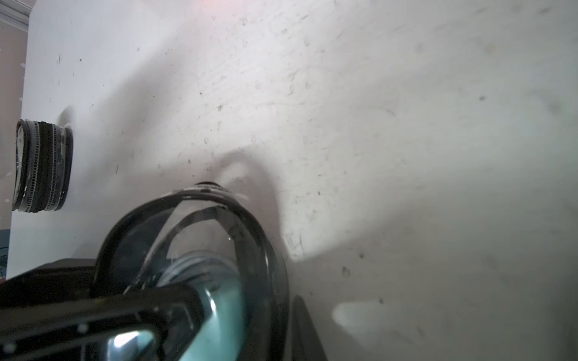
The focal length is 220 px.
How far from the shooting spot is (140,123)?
0.588ft

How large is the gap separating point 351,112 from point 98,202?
253 mm

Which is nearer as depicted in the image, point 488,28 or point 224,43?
point 488,28

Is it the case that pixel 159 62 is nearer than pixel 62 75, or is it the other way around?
pixel 159 62

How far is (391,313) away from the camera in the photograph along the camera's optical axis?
8.3 centimetres

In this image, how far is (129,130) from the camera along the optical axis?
189mm

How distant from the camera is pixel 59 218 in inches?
10.42

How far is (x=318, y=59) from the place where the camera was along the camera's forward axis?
104 millimetres

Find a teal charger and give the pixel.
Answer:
(219, 325)

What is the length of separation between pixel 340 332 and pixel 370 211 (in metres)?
0.05

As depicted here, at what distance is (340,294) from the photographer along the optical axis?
9.2 cm

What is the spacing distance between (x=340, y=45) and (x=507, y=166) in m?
0.07

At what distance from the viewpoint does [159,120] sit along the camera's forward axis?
0.16 meters

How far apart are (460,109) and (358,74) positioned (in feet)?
0.13

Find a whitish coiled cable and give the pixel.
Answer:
(199, 264)

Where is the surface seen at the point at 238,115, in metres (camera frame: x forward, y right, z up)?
(0.125, -0.029, 0.035)

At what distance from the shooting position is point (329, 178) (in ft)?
0.32

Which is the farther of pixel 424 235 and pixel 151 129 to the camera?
pixel 151 129

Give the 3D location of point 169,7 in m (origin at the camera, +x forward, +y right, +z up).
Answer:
(0.173, -0.097, 0.130)
